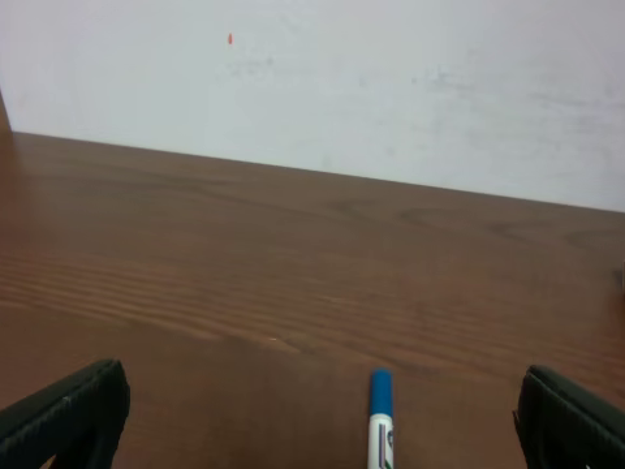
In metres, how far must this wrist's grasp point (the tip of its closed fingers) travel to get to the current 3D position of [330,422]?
0.199

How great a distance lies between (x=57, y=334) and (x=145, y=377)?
8.6cm

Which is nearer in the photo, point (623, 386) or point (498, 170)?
point (623, 386)

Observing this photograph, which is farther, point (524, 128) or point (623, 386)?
point (524, 128)

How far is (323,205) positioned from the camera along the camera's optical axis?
1.767ft

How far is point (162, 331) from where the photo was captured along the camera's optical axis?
0.332 m

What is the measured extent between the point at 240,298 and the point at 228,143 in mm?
321

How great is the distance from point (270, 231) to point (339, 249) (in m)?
0.081

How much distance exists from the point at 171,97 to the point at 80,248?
278 millimetres

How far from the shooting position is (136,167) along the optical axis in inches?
23.30

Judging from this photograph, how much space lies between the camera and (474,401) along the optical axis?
29.5cm

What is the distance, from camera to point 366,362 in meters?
0.319

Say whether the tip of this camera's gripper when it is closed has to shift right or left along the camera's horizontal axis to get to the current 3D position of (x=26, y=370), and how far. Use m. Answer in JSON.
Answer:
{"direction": "left", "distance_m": 0.197}

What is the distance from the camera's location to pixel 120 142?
652mm

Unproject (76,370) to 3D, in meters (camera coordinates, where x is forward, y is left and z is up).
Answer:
(0.294, 0.164, -0.094)

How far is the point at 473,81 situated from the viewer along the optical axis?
0.527m

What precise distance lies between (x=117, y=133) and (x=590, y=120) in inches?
26.02

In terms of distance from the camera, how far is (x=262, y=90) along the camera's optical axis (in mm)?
576

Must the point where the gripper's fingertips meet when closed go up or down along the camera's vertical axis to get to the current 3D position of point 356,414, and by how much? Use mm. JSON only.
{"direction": "down", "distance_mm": 86}

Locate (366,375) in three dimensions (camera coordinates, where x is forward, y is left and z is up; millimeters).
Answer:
(309, -40, -104)

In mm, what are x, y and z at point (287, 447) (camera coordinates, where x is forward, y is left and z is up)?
(257, 16, -130)

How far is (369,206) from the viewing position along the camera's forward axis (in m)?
0.544

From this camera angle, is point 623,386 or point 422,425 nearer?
point 422,425

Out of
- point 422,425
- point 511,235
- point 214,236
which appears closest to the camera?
point 422,425

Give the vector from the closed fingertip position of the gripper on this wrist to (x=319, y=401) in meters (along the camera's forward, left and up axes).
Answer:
(0.191, -0.004, -0.080)

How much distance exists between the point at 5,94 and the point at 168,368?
581 millimetres

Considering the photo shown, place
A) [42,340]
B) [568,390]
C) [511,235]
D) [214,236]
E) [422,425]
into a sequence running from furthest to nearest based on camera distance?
[511,235]
[214,236]
[42,340]
[422,425]
[568,390]
